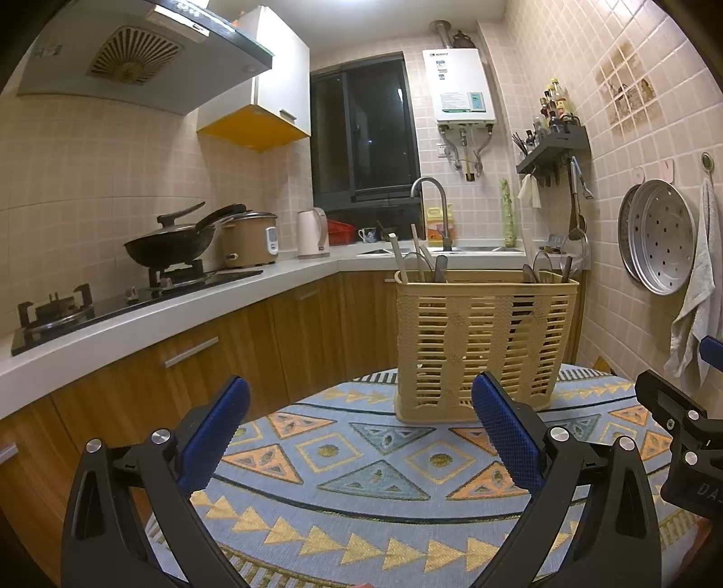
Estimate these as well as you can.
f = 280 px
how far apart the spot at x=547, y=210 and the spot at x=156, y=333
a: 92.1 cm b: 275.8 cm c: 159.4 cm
c
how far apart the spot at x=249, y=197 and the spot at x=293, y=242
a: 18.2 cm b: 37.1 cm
b
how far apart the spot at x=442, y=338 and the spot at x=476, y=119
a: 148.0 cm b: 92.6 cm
a
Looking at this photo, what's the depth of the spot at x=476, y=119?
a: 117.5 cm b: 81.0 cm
a
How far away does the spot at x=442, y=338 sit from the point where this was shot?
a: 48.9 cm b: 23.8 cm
b
